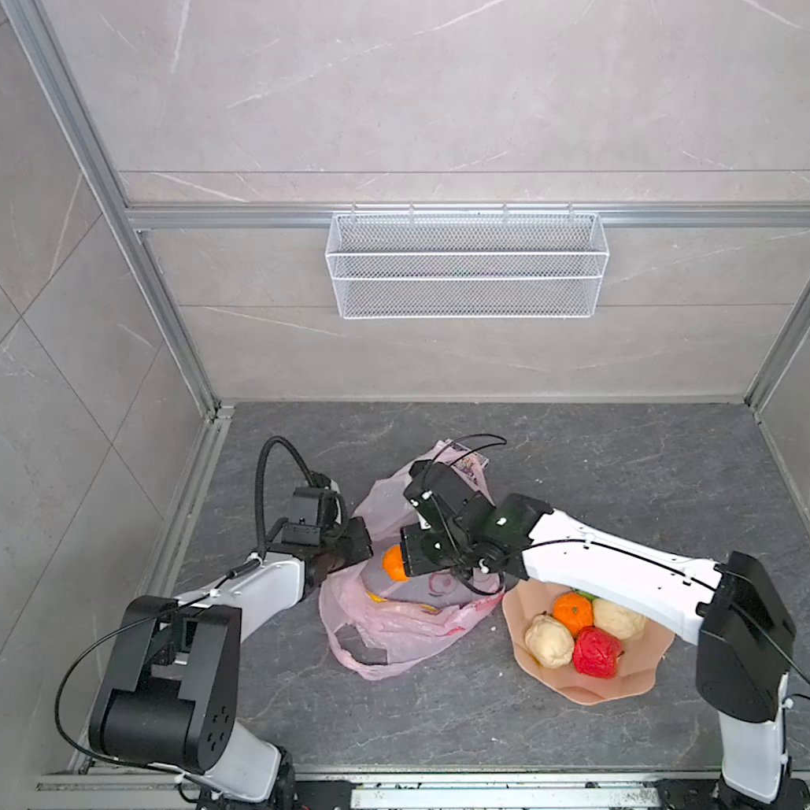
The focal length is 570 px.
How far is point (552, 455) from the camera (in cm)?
114.1
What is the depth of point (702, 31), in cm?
75.8
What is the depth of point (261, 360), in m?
1.190
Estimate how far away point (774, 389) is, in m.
1.217
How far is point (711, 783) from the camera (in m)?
0.768
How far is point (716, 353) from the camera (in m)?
1.182
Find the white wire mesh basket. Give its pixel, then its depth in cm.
(412, 250), 93.8 cm
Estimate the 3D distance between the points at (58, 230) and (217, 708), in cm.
73.5
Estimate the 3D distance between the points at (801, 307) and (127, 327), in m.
1.210
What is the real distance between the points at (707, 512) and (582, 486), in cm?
22.9
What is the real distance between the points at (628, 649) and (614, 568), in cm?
39.1
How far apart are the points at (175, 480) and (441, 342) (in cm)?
60.7
